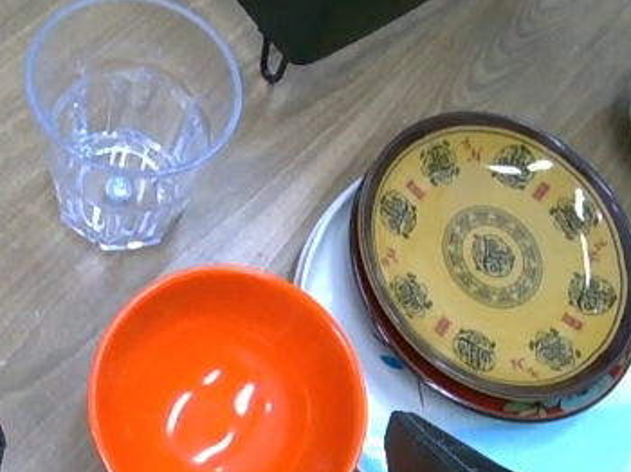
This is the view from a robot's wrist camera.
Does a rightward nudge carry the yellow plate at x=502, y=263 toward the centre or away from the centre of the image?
Away from the centre
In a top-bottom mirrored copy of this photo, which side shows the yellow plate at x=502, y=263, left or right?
Right
